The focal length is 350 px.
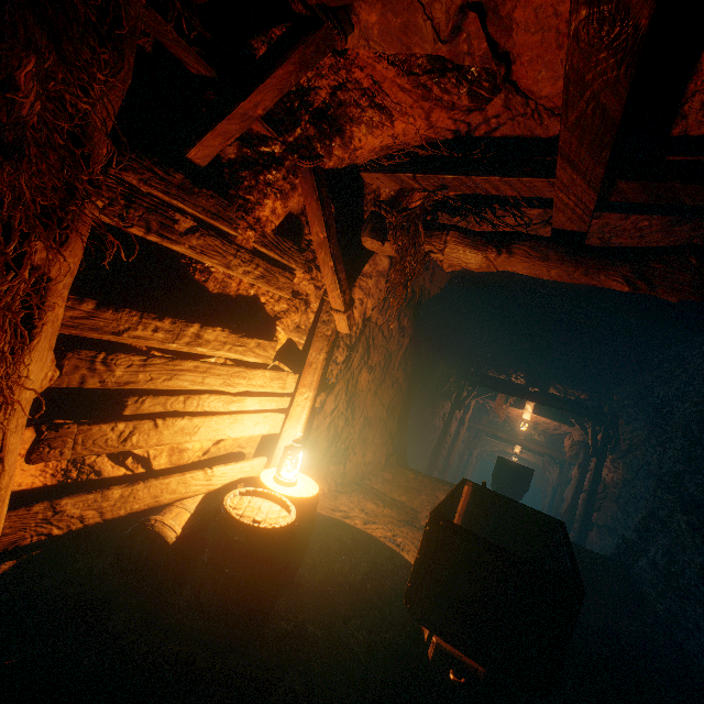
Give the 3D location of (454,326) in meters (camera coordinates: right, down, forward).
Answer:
(2.84, -0.71, 9.72)

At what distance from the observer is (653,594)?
499 cm

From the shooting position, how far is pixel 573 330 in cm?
823

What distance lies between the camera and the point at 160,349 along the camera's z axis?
9.34ft

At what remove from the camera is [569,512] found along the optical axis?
11570 millimetres

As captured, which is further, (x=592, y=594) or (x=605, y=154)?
(x=592, y=594)

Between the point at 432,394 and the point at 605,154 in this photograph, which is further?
the point at 432,394

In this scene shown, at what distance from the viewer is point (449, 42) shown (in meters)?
2.03

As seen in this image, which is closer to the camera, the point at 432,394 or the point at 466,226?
the point at 466,226

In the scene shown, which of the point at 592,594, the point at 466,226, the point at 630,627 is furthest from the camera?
the point at 592,594

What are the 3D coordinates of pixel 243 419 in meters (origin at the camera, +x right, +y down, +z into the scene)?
(-1.09, 0.68, 3.54)

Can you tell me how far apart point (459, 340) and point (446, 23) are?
370 inches

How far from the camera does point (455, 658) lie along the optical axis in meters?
2.62

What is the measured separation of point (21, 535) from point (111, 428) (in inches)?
29.1

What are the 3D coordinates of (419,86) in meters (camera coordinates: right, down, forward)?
(0.44, -1.72, 2.28)

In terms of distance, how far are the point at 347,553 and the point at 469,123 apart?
4.63 meters

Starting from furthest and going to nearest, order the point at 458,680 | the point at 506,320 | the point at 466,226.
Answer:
the point at 506,320 > the point at 466,226 > the point at 458,680

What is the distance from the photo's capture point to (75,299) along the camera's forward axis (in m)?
2.04

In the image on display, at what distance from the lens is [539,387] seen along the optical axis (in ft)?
35.5

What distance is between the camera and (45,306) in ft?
5.43

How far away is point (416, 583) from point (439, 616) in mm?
250

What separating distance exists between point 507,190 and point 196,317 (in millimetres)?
2796

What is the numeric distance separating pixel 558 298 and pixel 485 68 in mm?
5667
